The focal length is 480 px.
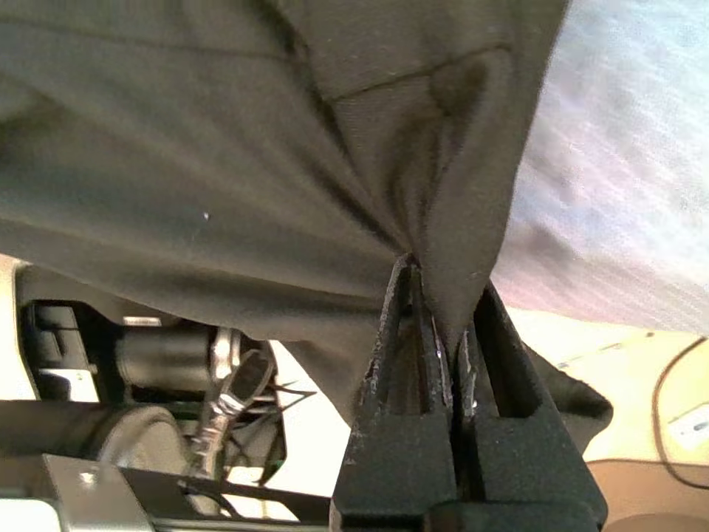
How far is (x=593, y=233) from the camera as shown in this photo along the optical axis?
0.459ft

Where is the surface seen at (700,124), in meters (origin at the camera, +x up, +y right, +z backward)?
(0.038, 0.094, -0.120)

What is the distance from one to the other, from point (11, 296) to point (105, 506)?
39.1 centimetres

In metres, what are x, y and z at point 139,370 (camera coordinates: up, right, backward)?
(-0.137, -0.280, -0.651)

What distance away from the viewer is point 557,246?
14.7 cm

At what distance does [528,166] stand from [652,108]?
35 mm

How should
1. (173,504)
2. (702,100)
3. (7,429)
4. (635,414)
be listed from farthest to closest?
(635,414) > (7,429) > (173,504) > (702,100)

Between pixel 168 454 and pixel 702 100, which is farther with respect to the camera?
pixel 168 454

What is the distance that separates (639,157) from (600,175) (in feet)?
0.037

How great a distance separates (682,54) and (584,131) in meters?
0.029

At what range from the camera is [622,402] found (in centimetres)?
77.4

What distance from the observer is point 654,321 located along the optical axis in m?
0.167

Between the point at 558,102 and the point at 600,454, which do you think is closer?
the point at 558,102

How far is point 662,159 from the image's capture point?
126mm

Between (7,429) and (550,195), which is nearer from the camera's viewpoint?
(550,195)

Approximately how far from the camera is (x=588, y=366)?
0.754m

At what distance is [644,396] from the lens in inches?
29.85

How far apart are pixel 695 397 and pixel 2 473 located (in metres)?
0.898

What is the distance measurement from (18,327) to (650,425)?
3.126ft

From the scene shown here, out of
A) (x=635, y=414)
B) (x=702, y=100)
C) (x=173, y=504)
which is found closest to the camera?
(x=702, y=100)

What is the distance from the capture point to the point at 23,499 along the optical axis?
0.313 m

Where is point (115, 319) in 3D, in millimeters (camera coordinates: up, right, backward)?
(-64, -282, -591)

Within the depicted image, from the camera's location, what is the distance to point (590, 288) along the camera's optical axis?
15.7cm
